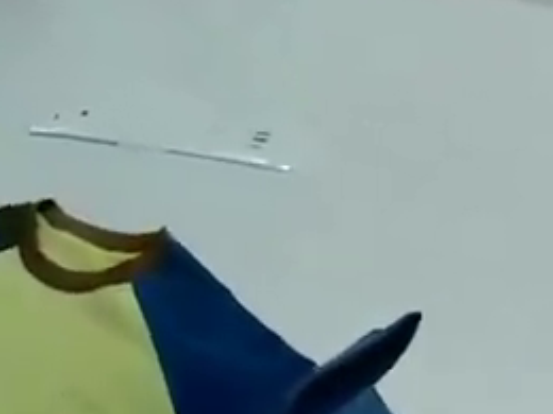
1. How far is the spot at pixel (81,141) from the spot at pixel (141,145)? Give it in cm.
6.8 cm
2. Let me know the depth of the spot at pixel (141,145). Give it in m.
0.400 m
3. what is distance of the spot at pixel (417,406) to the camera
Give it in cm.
23.2 cm
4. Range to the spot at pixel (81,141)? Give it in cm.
41.1 cm
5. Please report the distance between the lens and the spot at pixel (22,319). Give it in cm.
26.9 cm
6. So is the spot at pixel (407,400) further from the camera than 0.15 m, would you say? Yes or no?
yes
